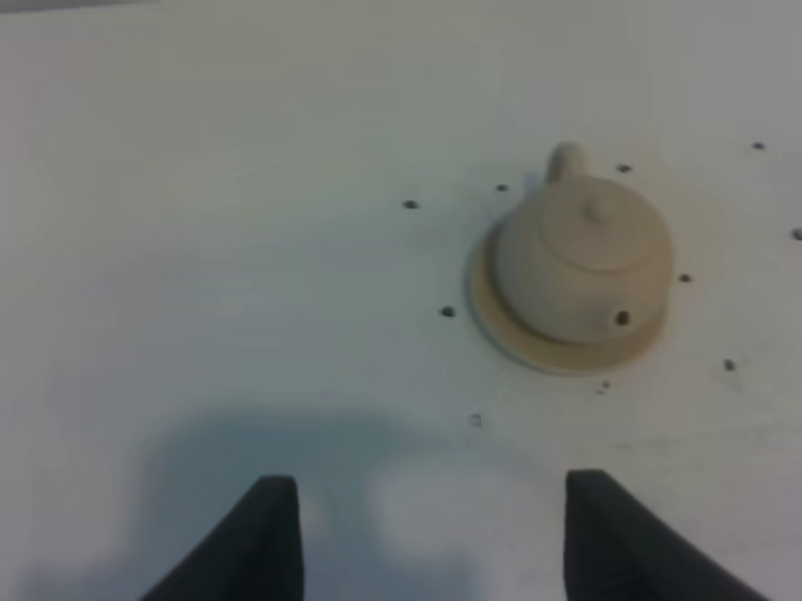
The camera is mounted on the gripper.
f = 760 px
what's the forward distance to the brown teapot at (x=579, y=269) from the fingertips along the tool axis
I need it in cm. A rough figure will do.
Around 23 cm forward.
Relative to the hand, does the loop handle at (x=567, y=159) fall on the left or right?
The loop handle at (x=567, y=159)? right.
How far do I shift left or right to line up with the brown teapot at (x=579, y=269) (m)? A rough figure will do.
Something like 0.08 m to the right.
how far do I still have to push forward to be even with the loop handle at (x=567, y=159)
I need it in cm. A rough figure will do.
The loop handle at (x=567, y=159): 30 cm.
